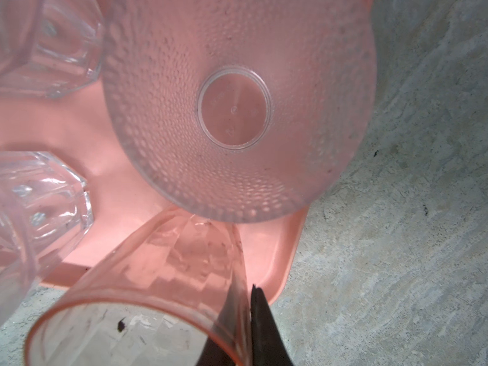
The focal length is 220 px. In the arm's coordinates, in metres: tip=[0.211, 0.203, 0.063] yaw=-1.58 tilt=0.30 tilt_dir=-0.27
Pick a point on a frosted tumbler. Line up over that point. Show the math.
Frosted tumbler: pixel (241, 71)
Spot straight below the gripper: (233, 236)
Gap right in the image ≈ 0.005 m
Gap up in the image ≈ 0.103 m
Image right, in the arm's axes = (cos(yaw), sin(yaw)) = (cos(-1.58), sin(-1.58)) = (-0.009, -1.000)
Image up, in the arm's axes = (-sin(yaw), cos(yaw)) = (1.000, -0.009)
Move = gap right * image right + gap up * image up = 0.005 * (-0.009, -1.000) + 0.103 * (1.000, -0.009) = (0.103, -0.006) m
Goal = tip + move = (0.211, 0.203) + (0.103, -0.006) = (0.314, 0.197) m
Distance to move = sqrt(0.103^2 + (-0.006)^2) = 0.103 m
Lined up to begin with (within 0.02 m)? 0.103 >= 0.02, so no
